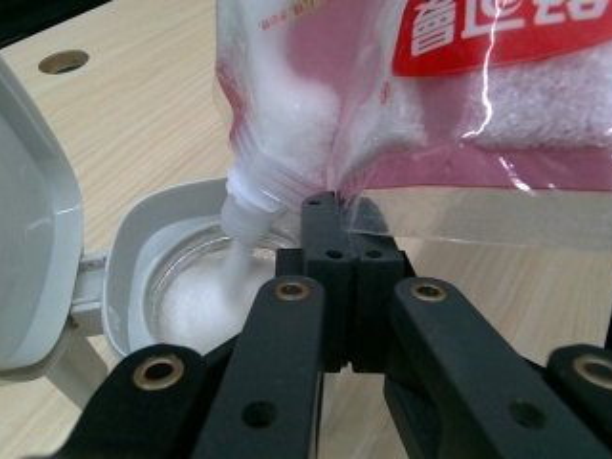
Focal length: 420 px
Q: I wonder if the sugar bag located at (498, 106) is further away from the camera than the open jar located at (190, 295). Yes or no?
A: no
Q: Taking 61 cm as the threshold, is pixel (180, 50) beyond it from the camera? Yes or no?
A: no
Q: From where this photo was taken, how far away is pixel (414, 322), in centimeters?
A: 6.9 cm
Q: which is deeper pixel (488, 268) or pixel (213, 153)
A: pixel (213, 153)
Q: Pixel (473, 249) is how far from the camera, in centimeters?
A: 26.1 cm
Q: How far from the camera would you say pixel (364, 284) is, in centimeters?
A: 8.6 cm
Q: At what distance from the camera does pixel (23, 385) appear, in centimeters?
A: 20.9 cm
